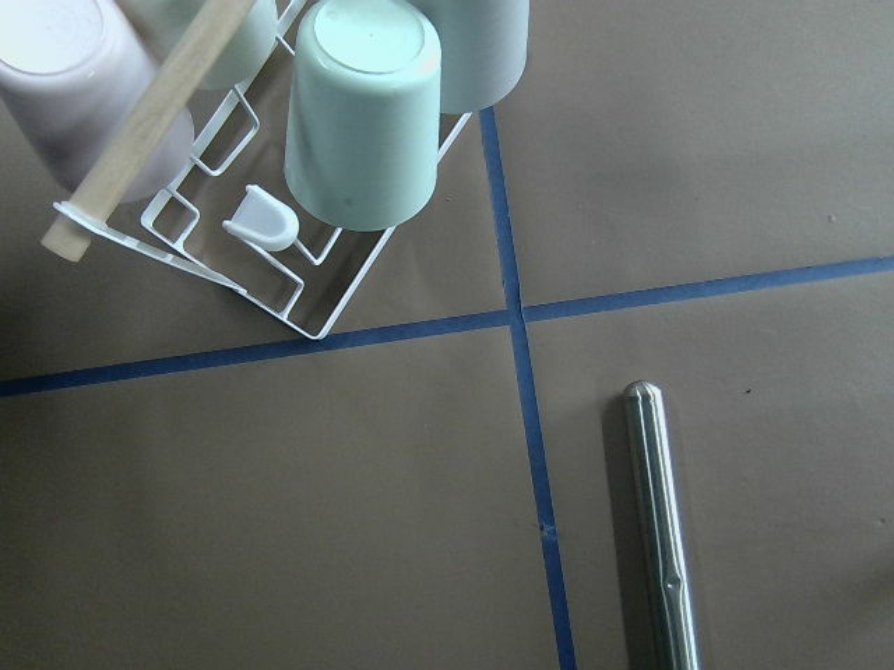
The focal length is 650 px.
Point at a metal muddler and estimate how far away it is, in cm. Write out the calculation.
Location: (644, 404)
Endpoints: (642, 528), (678, 524)
Size in pixels = √((678 - 642)² + (528 - 524)²) = 36 px
Actual size ≈ 2.1 cm
Depth = focal length × actual size / size in pixels = 650 × 2.1 / 36 = 37.9 cm
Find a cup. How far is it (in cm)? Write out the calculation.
Location: (361, 136)
Endpoints: (290, 111), (439, 118)
Size in pixels = √((439 - 290)² + (118 - 111)²) = 149 px
Actual size ≈ 6.3 cm
Depth = focal length × actual size / size in pixels = 650 × 6.3 / 149 = 27.5 cm
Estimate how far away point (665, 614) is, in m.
0.38
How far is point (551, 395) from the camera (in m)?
0.40
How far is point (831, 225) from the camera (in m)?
0.41
